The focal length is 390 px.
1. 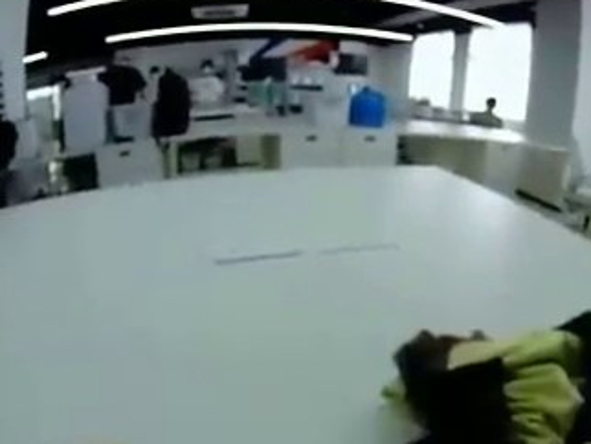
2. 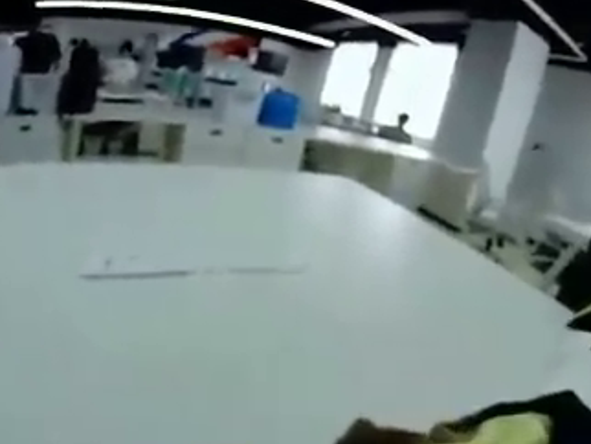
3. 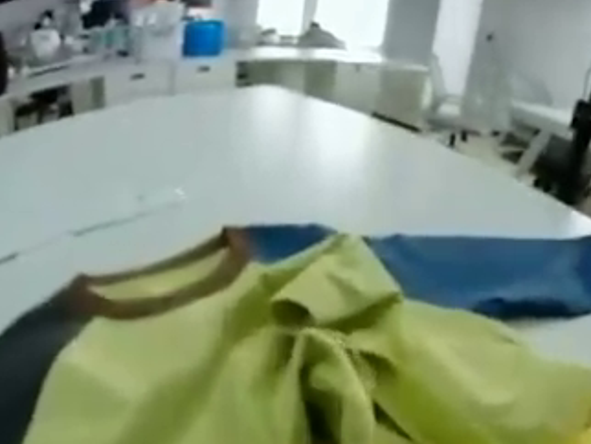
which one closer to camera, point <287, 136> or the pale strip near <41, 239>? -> Closer: the pale strip near <41, 239>
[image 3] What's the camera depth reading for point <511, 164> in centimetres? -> 206.1 cm or so.
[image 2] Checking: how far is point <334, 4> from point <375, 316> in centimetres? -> I get 551.2 cm.
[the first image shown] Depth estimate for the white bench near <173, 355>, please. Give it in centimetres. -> I'd say 36.2 cm.
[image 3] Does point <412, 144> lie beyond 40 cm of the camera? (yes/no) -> yes
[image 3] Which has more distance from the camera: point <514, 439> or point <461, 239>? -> Point <461, 239> is more distant.
